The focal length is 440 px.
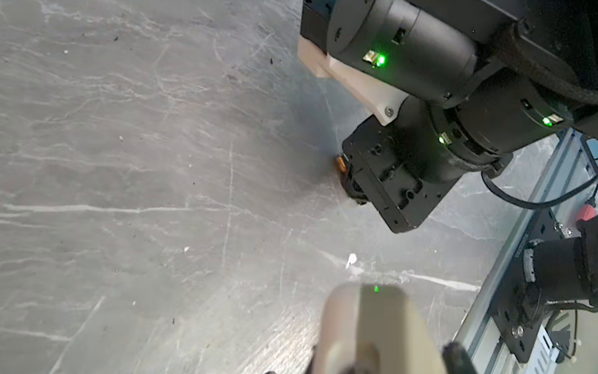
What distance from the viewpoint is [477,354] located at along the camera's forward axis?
422mm

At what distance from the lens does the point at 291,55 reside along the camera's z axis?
359 millimetres

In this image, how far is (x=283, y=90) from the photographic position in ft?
1.14

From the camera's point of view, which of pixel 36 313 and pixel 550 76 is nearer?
pixel 550 76

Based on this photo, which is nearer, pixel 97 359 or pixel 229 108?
pixel 97 359

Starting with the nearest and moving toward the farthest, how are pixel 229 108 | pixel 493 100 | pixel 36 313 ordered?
pixel 493 100
pixel 36 313
pixel 229 108

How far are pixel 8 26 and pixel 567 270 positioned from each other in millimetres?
501

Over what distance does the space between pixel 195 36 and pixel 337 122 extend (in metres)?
0.13

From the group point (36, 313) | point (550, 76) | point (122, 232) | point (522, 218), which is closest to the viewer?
point (550, 76)

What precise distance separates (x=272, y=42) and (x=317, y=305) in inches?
7.37

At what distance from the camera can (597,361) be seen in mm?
565

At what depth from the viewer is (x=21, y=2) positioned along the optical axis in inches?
10.27

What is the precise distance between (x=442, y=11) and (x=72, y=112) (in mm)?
207

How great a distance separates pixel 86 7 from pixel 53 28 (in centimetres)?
2.2

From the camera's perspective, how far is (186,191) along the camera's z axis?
0.29m

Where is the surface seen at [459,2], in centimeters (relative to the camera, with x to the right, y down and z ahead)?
(5.7, -6.2, 14.6)

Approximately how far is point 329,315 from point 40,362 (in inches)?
8.31

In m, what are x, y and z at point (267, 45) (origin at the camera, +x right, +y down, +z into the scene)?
(-0.023, -0.105, 0.348)

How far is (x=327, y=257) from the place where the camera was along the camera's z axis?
0.34 m

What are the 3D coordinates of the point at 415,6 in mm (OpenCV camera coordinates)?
(43, -63, 153)

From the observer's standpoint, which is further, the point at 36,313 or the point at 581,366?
the point at 581,366

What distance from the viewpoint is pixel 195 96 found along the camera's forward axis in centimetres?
30.7

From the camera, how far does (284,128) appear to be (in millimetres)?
343
